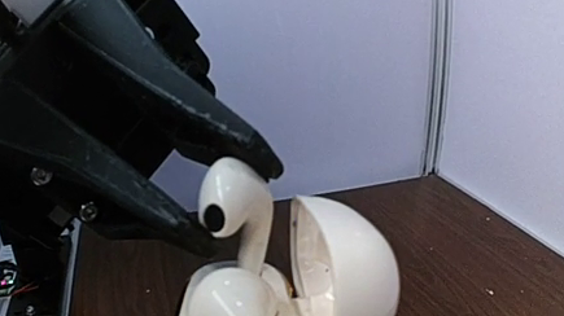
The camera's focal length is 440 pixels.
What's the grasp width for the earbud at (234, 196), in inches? I'd estimate 0.8 inches.
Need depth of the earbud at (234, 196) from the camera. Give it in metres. The camera is 0.088 metres from the earbud at (234, 196).
